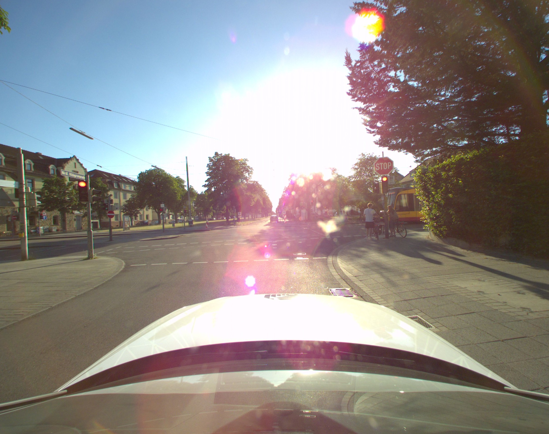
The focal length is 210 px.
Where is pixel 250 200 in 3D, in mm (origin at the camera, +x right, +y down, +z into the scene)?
(-7417, -4030, 55444)

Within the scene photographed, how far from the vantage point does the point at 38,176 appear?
40.8 meters

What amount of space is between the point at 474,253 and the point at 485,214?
112 cm

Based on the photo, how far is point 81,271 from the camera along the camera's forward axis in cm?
609

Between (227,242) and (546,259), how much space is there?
38.7 feet

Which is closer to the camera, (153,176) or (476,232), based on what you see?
(476,232)

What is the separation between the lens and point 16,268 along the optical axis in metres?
6.62

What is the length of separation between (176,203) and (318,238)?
5903 cm

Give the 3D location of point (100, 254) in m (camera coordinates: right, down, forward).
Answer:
(-8.69, 1.87, 10.07)

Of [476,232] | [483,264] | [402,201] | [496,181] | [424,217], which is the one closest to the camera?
[483,264]

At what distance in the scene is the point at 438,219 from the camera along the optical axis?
779 centimetres

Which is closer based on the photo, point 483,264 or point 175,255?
point 483,264

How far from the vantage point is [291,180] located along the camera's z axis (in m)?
46.2

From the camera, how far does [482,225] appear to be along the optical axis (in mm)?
5890

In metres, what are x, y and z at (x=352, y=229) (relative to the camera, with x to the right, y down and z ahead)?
(5.95, 1.08, 16.50)

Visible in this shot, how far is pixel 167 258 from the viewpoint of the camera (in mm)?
7904

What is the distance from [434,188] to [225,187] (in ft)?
119

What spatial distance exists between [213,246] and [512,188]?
11.0 meters

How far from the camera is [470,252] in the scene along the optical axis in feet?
20.0

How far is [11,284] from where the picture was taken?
15.7ft

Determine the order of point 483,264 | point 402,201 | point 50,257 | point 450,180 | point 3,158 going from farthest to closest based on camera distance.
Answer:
point 3,158 > point 402,201 > point 50,257 > point 450,180 > point 483,264

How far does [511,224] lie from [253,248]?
27.9ft
